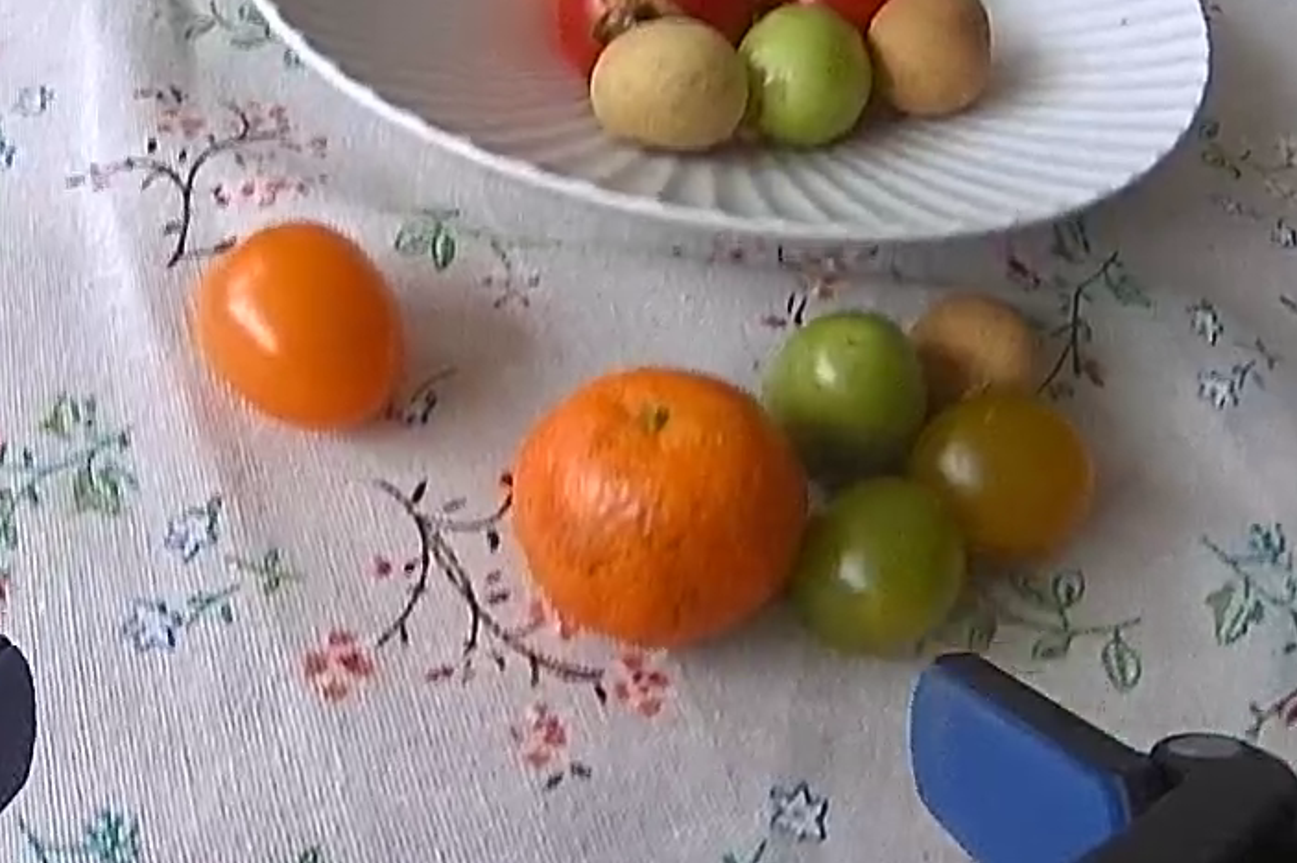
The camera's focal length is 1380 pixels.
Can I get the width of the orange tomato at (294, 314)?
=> Around 3.4 cm
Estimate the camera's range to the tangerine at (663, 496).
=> Around 18.0 cm
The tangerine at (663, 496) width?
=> Around 4.0 cm
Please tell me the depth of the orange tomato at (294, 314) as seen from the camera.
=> Around 21.4 cm
